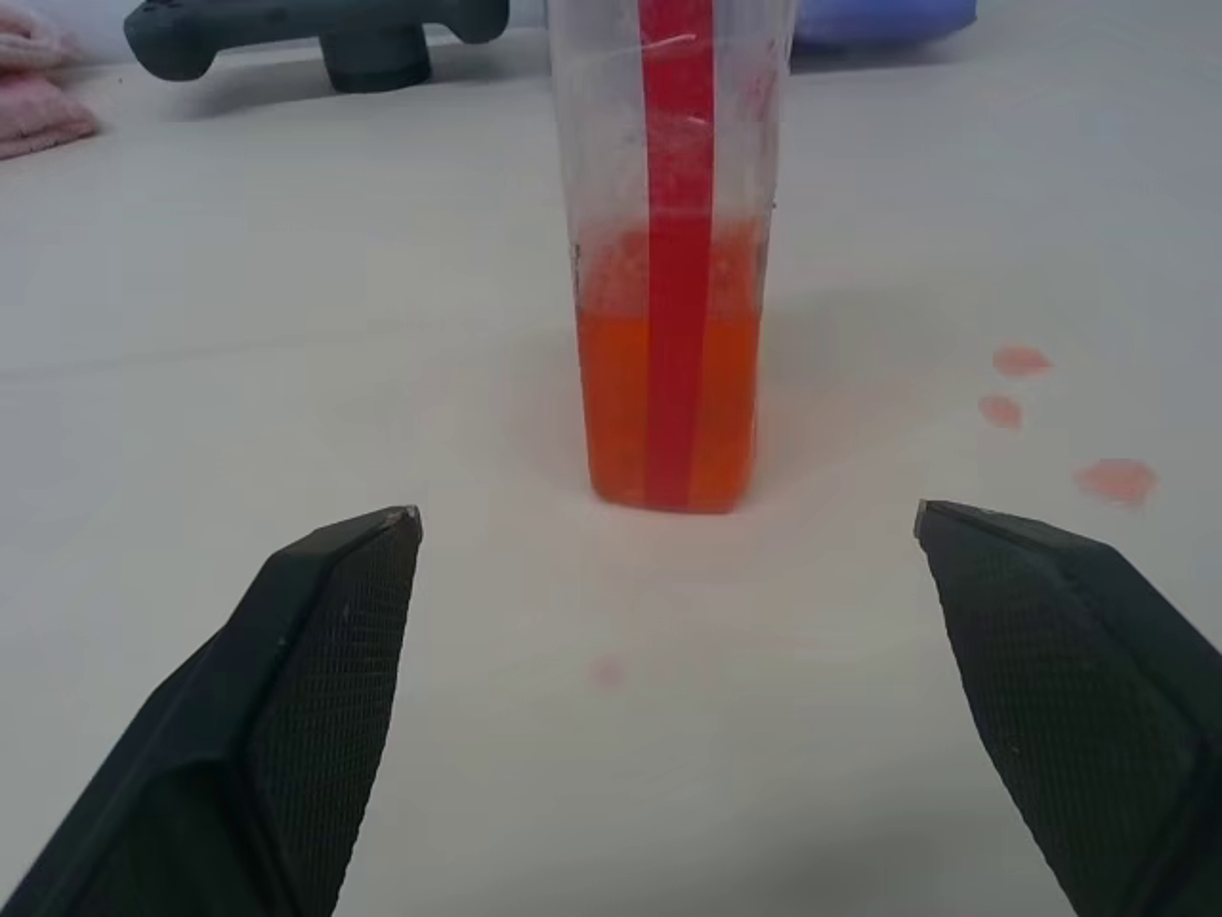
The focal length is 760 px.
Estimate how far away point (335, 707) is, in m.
0.07
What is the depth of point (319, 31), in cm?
44.0
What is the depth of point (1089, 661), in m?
0.07
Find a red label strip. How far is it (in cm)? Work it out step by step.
Pixel: (676, 329)
Edge pixels: (650, 255), (710, 254)
Apparent size = sqrt((710 - 650)**2 + (255 - 254)**2) = 60 px
True size ~ 1.2 cm
Distance from the camera = focal length * true size / apparent size = 760 * 1.2 / 60 = 15.2 cm
